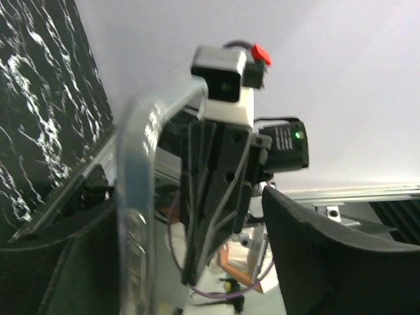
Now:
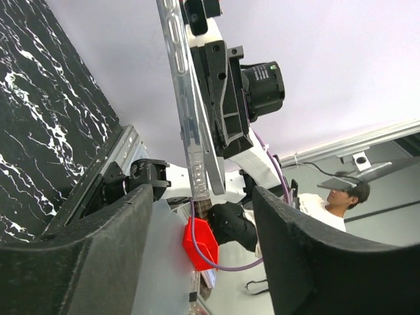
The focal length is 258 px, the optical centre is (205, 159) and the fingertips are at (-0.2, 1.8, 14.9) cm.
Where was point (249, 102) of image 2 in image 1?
[264, 167]
